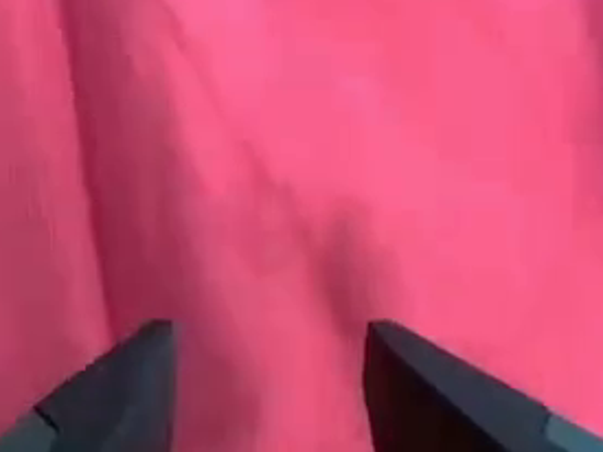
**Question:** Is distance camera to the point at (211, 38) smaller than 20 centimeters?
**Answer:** Yes.

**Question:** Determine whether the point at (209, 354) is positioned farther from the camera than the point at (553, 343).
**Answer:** No.

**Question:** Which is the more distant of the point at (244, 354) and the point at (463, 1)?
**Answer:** The point at (463, 1).

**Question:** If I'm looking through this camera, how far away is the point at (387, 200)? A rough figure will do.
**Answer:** 14 centimeters.

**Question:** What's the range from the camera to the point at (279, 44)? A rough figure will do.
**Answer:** 14 centimeters.

